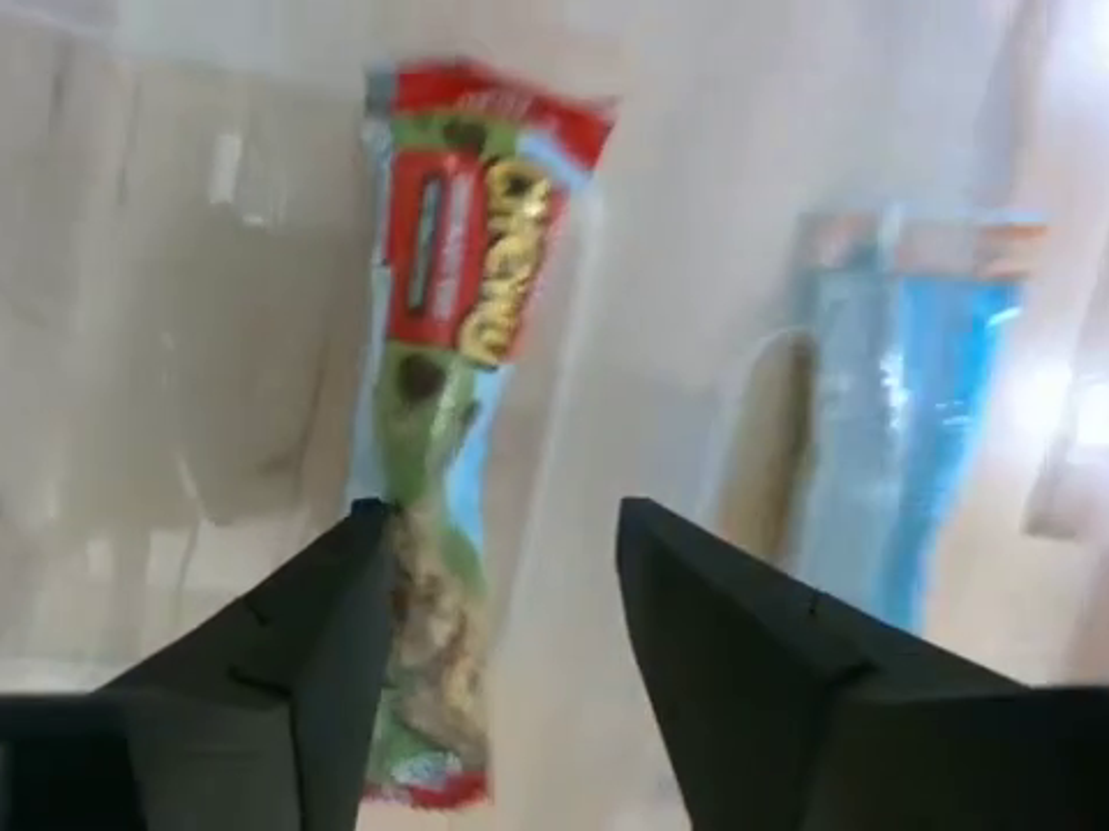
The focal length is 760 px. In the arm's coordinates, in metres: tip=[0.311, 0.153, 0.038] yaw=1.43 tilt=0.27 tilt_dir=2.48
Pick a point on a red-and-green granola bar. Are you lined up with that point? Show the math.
Red-and-green granola bar: at (460, 347)
Spot straight below the gripper: (497, 507)
Offset right in the picture: about -0.007 m
Offset up in the picture: about 0.027 m
Picture right, in the arm's axes = (cos(yaw), sin(yaw)) = (cos(1.43), sin(1.43)) = (0.140, 0.990)
Picture up, in the arm's axes = (-sin(yaw), cos(yaw)) = (-0.990, 0.140)
Move = offset right * picture right + offset up * picture up = -0.007 * (0.140, 0.990) + 0.027 * (-0.990, 0.140) = (-0.028, -0.003) m
Target = tip + move = (0.311, 0.153) + (-0.028, -0.003) = (0.283, 0.150) m
Distance to move = sqrt((-0.028)^2 + (-0.003)^2) = 0.028 m
Lined up (within 0.02 m)? 0.028 >= 0.02, so no
